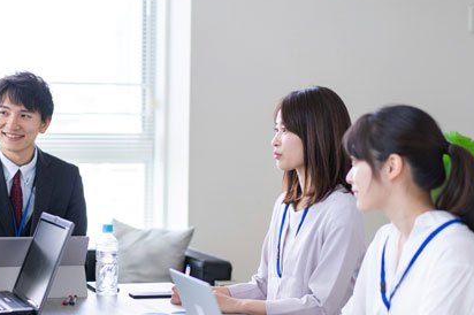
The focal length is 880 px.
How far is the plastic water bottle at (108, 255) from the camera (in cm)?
299.0
